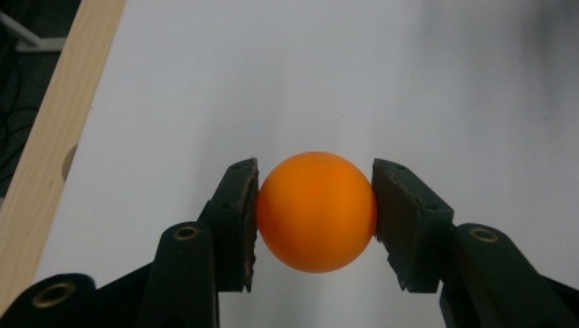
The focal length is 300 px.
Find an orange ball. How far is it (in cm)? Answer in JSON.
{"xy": [316, 200], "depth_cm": 7.9}
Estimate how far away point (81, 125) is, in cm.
31.8
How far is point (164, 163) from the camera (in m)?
0.267
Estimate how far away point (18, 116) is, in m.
1.317
